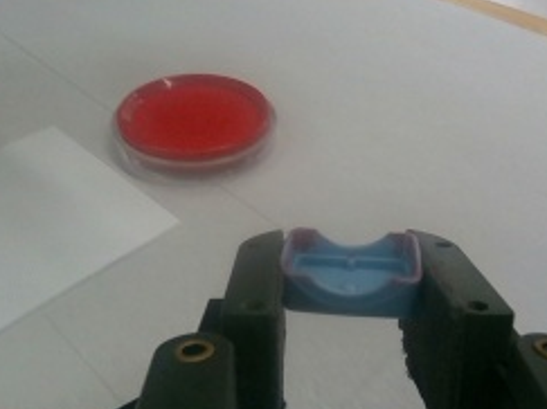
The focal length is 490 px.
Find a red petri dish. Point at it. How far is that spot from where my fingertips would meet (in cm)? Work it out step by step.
Where the fingertips would meet: at (339, 272), depth ~ 11.2 cm
Red petri dish: at (194, 117), depth ~ 24.3 cm
Ahead = object depth - fingertip depth = 24.3 - 11.2 = 13.1 cm
Right of the fingertips ~ -6.2 cm
Down from the fingertips ~ -6.9 cm
Straight-line distance = sqrt(ahead**2 + right**2 + down**2) = sqrt(13.1**2 + (-6.2)**2 + (-6.9)**2) = 16.1 cm
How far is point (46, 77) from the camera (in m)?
0.288
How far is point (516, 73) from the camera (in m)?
0.325
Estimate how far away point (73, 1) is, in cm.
36.8
